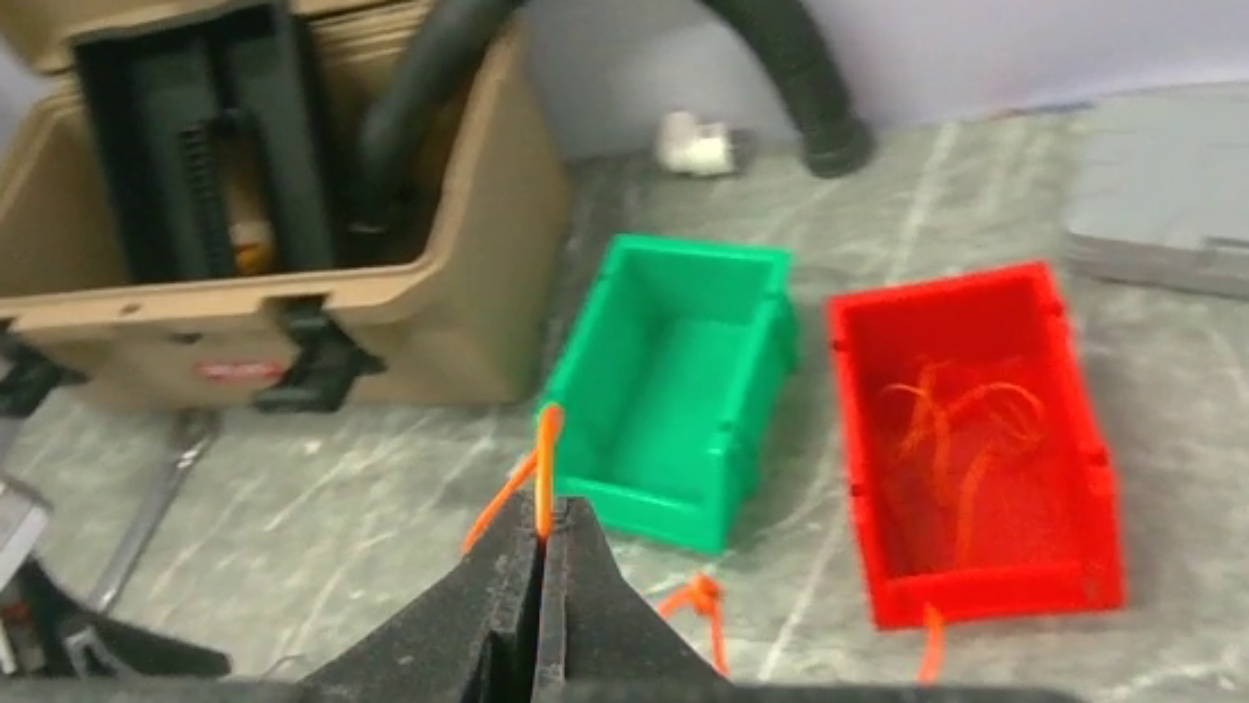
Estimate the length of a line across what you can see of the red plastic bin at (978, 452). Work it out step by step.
Real size ≈ 18.2 cm
Edge pixels: (955, 280), (998, 617)
Size in the image = √((998 - 955)² + (617 - 280)²) = 340 px
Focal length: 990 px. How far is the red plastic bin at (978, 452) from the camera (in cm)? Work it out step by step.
Distance = focal length · real size / size in the image = 990 · 18.2 / 340 = 53.0 cm
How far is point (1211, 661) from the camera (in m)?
0.47
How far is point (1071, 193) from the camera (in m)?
0.58
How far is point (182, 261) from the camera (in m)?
0.78
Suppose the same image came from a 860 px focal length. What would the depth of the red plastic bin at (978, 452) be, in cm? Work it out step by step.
Distance = focal length · real size / size in the image = 860 · 18.2 / 340 = 46.0 cm
